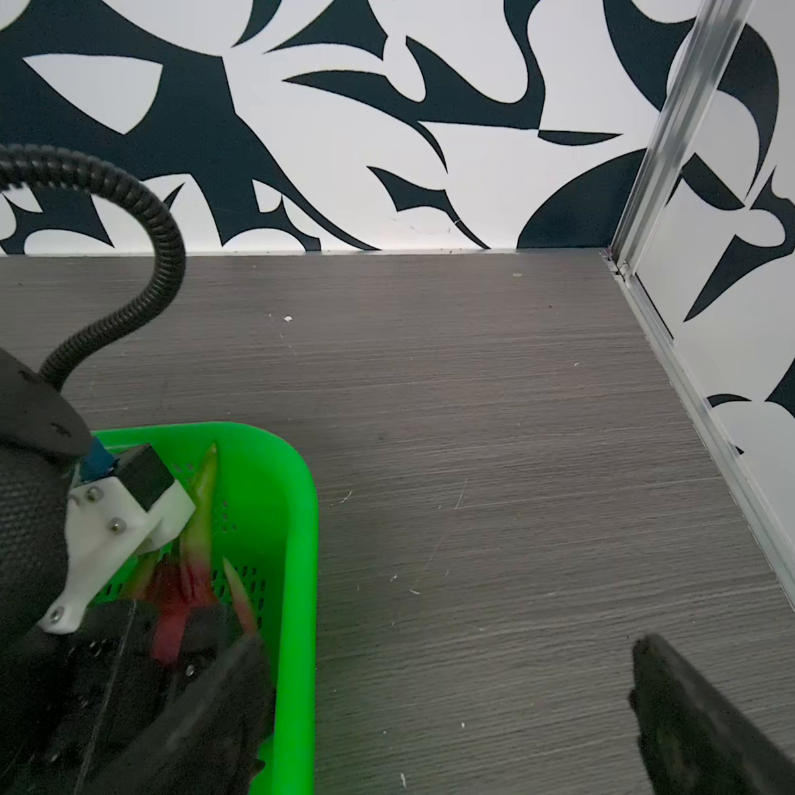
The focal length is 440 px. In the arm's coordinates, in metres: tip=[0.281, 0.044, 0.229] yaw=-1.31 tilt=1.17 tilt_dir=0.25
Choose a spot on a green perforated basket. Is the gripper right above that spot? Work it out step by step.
Green perforated basket: at (267, 498)
Where the gripper would land: (438, 750)
Offset right in the image ≈ -0.110 m
Offset up in the image ≈ 0.115 m
Image right, in the arm's axes = (cos(yaw), sin(yaw)) = (cos(-1.31), sin(-1.31)) = (0.258, -0.966)
Image up, in the arm's axes = (-sin(yaw), cos(yaw)) = (0.966, 0.258)
Move = offset right × image right + offset up × image up = -0.110 × (0.258, -0.966) + 0.115 × (0.966, 0.258) = (0.083, 0.136) m
Target = tip + move = (0.281, 0.044) + (0.083, 0.136) = (0.364, 0.180) m
Distance to move = √(0.083² + 0.136²) = 0.159 m
Lined up (within 0.02 m)? 0.159 ≥ 0.02, so no
